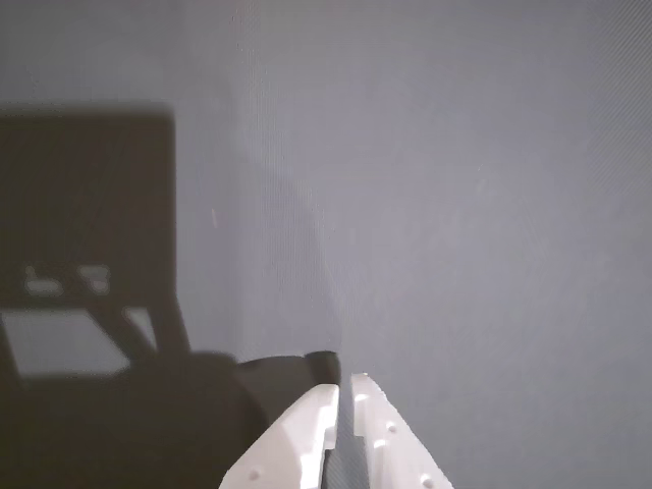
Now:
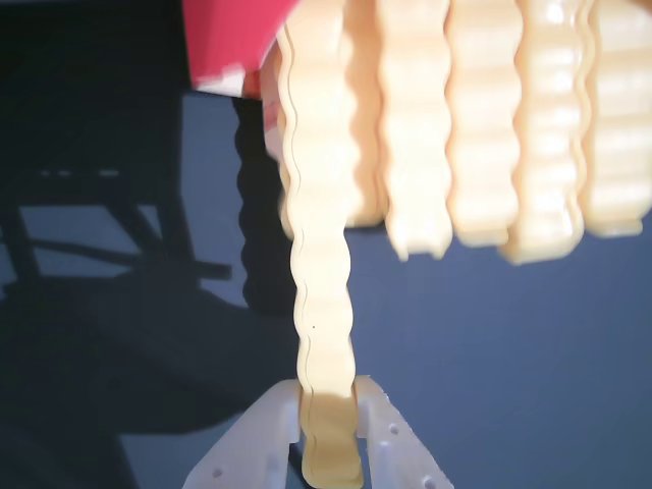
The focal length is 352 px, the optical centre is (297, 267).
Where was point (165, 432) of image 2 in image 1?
out of view
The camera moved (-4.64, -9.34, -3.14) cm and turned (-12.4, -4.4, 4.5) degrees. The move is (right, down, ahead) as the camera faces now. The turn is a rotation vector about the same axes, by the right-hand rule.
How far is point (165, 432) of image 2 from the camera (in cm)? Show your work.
Match in image 1: out of view, so can't triangulate
Depth by eye ≈ 12.7 cm
